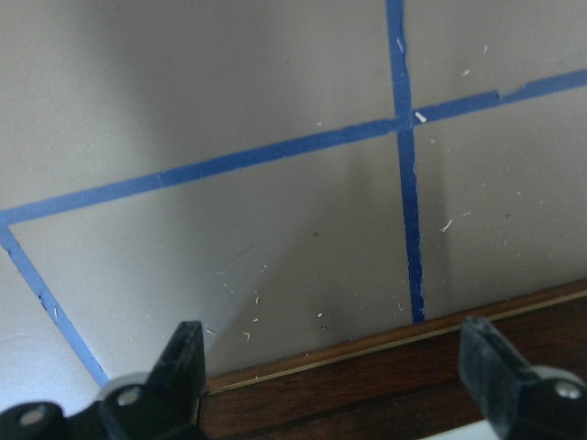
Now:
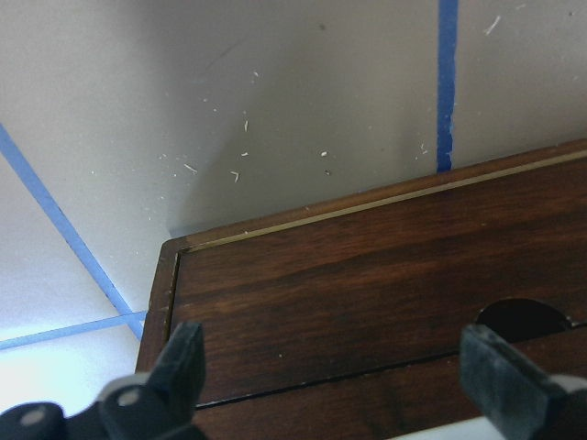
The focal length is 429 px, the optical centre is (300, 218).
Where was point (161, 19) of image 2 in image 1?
[194, 236]
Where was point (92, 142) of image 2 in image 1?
[134, 315]
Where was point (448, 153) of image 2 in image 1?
[420, 309]
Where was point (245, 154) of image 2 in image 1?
[255, 320]
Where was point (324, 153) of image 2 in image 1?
[320, 314]
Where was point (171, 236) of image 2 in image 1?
hidden
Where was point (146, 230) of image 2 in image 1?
hidden
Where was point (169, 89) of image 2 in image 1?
[197, 278]
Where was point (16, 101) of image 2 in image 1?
[78, 291]
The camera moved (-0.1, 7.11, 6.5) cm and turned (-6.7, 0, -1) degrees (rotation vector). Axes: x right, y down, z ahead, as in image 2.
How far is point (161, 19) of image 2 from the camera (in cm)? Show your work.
Match in image 1: (194, 236)
Lens distortion: small
With the camera's turn undone = (194, 236) rotated by (6.7, 0, 1) degrees = (194, 184)
Disparity in y = 184 - 19 = 165 px
Pixels from centre = 184 - 218 = -34 px
Depth = (focal length * move down - pixels from centre * move ahead) / disparity = (429 * 7.11 - (-34) * 6.5) / 165 = (3050.19 - (-221)) / 165 = 3271.19 / 165 = 19.8 cm
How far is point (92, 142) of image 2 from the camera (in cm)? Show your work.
Match in image 1: (134, 315)
Lens distortion: small
With the camera's turn undone = (134, 315) rotated by (6.7, 0, 1) degrees = (136, 261)
Disparity in y = 261 - 142 = 119 px
Pixels from centre = 261 - 218 = 43 px
Depth = (focal length * move down - pixels from centre * move ahead) / disparity = (429 * 7.11 - 43 * 6.5) / 119 = (3050.19 - 279.5) / 119 = 2770.69 / 119 = 23.3 cm
